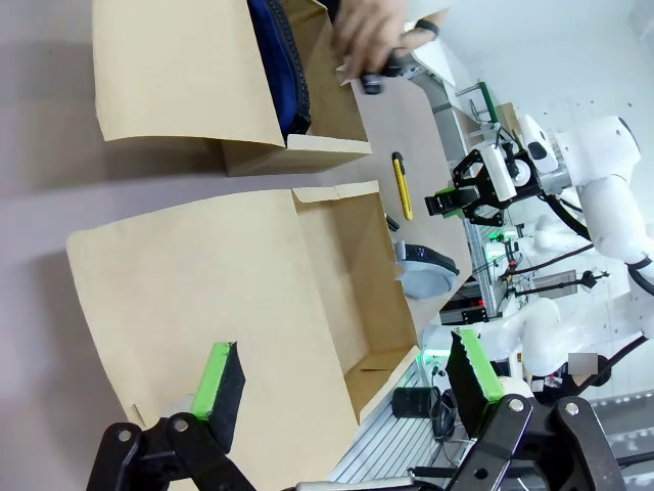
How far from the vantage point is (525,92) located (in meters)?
2.727

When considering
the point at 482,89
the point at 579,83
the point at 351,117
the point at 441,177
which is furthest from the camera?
the point at 579,83

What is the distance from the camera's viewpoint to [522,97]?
2757 millimetres

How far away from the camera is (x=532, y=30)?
2.380m

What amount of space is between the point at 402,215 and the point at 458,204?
15.4 cm

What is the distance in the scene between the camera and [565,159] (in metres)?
0.452

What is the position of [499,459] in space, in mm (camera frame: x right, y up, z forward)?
(41, -49, 71)

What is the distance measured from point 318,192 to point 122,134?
0.208m

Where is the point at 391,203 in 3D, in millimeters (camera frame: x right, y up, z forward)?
(126, 93, 699)

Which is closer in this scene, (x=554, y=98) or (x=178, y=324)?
(x=178, y=324)

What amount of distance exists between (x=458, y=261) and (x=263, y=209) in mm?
799

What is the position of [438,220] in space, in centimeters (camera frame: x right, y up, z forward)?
(28.3, 7.8, 90.0)

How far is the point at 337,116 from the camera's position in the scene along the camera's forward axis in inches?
19.20

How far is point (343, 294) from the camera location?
517 mm

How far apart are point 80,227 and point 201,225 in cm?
10.8

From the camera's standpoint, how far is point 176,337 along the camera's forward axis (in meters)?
0.215

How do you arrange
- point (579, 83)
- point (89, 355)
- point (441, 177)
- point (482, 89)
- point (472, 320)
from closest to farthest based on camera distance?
point (89, 355)
point (441, 177)
point (482, 89)
point (472, 320)
point (579, 83)

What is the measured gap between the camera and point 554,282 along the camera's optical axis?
2.185 metres

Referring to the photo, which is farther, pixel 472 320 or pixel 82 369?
pixel 472 320

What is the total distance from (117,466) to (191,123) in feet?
0.712

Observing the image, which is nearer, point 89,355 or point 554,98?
point 89,355

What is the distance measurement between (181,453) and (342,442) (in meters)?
0.271

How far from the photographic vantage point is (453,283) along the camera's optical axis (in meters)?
0.687
